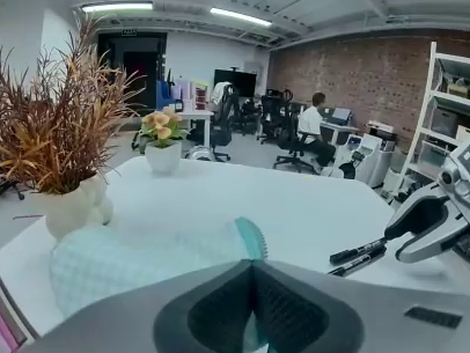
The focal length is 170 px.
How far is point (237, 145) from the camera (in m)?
3.507
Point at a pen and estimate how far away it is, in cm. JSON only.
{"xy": [340, 271], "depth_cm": 18.9}
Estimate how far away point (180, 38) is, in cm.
351.4
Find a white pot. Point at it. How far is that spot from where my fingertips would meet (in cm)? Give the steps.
Where the fingertips would meet: pixel (259, 257), depth ≈ 11.0 cm
White pot: pixel (162, 160), depth ≈ 38.1 cm
Forward = object depth - fingertip depth = 38.1 - 11.0 = 27.1 cm
Right of the fingertips ≈ -20.5 cm
Down from the fingertips ≈ -9.3 cm
Total distance = √(forward² + right² + down²) = √(27.1² + (-20.5)² + (-9.3)²) = 35.2 cm
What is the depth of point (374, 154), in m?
1.880
